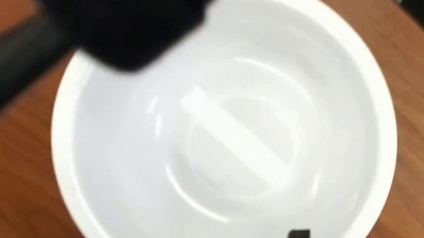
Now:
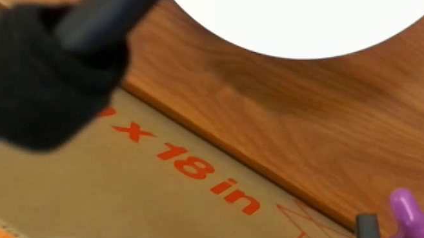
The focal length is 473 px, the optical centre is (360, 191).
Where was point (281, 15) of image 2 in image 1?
[183, 237]
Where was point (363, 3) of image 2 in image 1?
[261, 235]
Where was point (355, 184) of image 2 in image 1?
out of view
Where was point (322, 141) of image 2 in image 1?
out of view
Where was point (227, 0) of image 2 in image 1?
[132, 222]
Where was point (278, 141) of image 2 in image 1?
out of view
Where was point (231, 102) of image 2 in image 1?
out of view
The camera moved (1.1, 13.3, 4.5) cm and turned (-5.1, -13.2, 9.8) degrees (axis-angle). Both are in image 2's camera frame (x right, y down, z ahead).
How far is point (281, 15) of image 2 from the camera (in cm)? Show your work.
Match in image 1: (183, 237)
Lens distortion: small
Corrected for the turn = (183, 237) rotated by (5.1, 13.2, -9.8) degrees = (306, 212)
Disparity in y = 212 - 15 = 197 px
Pixels from centre = 212 - 191 = 21 px
Depth = (focal length · move down - pixels from centre · move ahead) / disparity = (473 · 13.3 - 21 · 4.5) / 197 = (6290.9 - 94.5) / 197 = 6196.4 / 197 = 31.5 cm
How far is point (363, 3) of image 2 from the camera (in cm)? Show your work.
Match in image 1: (261, 235)
Lens distortion: small
Corrected for the turn = (261, 235) rotated by (5.1, 13.2, -9.8) degrees = (376, 199)
Disparity in y = 199 - 3 = 196 px
Pixels from centre = 199 - 191 = 8 px
Depth = (focal length · move down - pixels from centre · move ahead) / disparity = (473 · 13.3 - 8 · 4.5) / 196 = (6290.9 - 36) / 196 = 6254.9 / 196 = 31.9 cm
